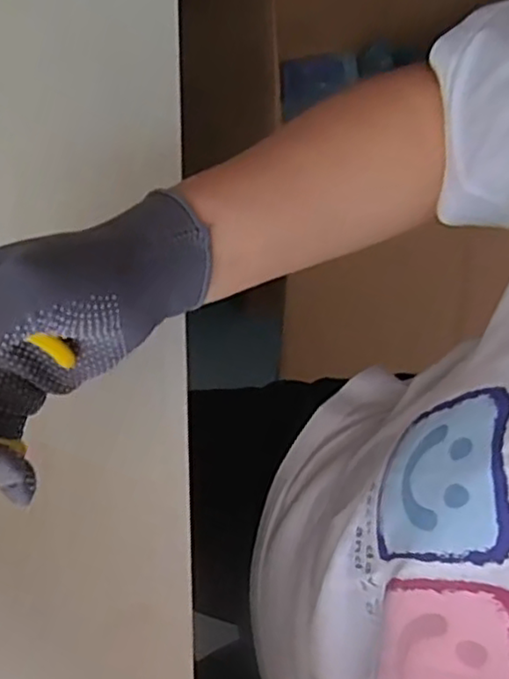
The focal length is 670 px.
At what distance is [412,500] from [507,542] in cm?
4.2

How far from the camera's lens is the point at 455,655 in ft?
0.767

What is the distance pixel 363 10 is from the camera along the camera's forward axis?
1196mm

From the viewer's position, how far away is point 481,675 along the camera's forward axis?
0.742ft

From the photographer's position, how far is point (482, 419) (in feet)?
0.812

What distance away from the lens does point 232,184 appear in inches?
12.22

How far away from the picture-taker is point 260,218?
31.2 centimetres

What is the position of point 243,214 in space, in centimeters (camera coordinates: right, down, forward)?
(-0.8, -5.3, 30.6)

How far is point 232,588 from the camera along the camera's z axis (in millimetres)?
584

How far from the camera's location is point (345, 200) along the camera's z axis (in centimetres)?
34.3

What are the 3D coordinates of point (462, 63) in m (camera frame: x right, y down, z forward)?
(0.090, -0.122, 0.335)

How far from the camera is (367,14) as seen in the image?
120.1 cm

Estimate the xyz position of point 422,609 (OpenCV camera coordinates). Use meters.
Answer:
(0.060, 0.101, 0.248)
